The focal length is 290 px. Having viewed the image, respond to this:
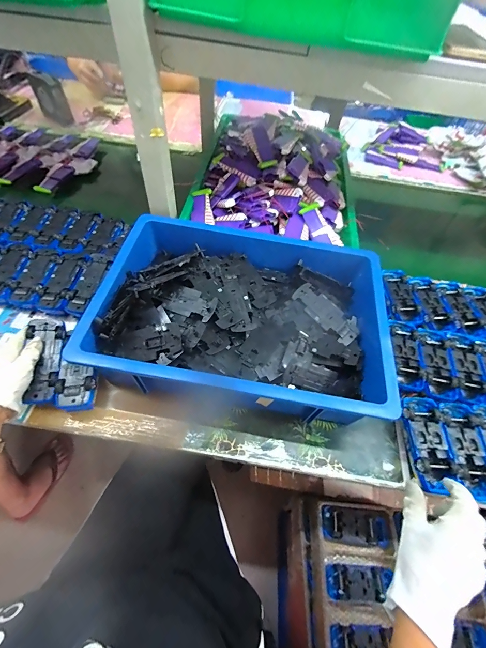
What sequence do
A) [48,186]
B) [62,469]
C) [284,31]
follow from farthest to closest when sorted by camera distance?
1. [62,469]
2. [48,186]
3. [284,31]

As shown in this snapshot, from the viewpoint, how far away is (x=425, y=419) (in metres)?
0.454

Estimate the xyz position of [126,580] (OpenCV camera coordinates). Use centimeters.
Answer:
(-18.3, 40.1, 46.2)

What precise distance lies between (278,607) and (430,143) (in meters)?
1.584

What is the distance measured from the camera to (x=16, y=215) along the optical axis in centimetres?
64.2

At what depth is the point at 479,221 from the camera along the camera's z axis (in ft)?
4.837

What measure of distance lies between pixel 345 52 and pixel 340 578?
85.6 cm

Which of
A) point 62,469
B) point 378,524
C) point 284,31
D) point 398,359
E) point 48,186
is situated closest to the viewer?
point 284,31

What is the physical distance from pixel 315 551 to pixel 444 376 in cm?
42.4

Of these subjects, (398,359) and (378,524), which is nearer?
(398,359)

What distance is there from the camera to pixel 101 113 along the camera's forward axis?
102.5 centimetres

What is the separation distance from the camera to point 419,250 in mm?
1452

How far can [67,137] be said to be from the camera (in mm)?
887

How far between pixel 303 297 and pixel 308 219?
0.202 m

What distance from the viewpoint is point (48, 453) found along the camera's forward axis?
3.477 ft

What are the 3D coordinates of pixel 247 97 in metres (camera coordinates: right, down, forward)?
(0.017, -0.856, 1.116)

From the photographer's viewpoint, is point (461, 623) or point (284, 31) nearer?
point (284, 31)

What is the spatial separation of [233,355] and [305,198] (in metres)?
0.403

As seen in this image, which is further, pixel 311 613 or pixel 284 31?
pixel 311 613

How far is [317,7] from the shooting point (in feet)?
1.111

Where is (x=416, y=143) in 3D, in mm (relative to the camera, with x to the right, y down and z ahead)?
(601, -622, 1019)

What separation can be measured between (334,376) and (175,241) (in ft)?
1.274

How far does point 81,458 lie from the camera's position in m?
1.174
